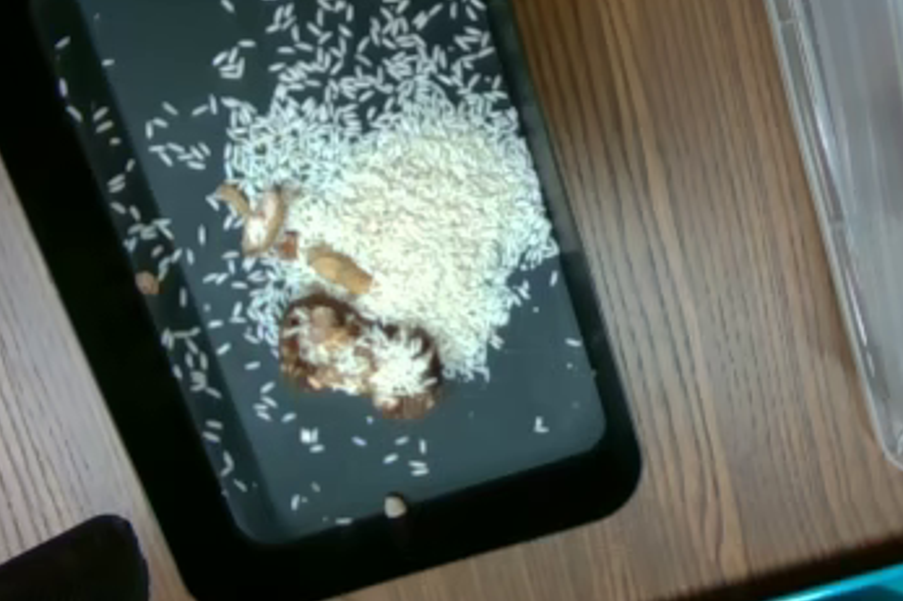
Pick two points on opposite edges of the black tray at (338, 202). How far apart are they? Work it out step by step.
Actual size ≈ 18.8 cm
Edge pixels: (58, 287), (546, 140)
Size in pixels = √((546 − 58)² + (287 − 140)²) = 510 px
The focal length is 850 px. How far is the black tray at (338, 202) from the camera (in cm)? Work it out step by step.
Distance from the camera = focal length × actual size ÷ size in pixels = 850 × 18.8 ÷ 510 = 31.3 cm
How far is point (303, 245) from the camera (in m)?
0.336
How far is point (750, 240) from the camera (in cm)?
35.3
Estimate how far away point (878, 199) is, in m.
0.342
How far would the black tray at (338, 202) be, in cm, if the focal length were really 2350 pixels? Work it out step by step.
Distance from the camera = focal length × actual size ÷ size in pixels = 2350 × 18.8 ÷ 510 = 86.6 cm
